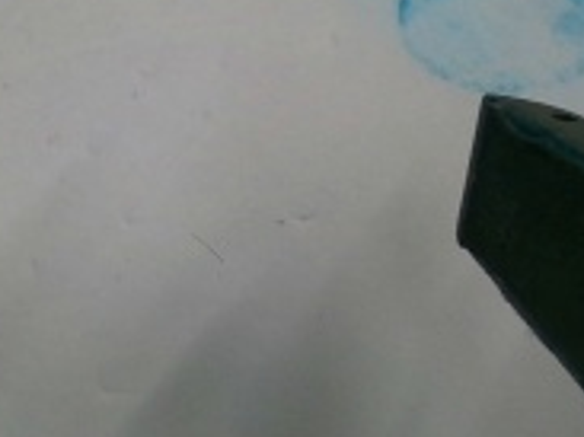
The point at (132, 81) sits 6.4 in from the camera.
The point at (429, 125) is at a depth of 5.9 in.
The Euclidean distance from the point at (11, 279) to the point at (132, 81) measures 2.2 in.
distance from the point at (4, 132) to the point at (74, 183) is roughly 1.0 in
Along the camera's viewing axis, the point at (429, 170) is 5.7 in out.
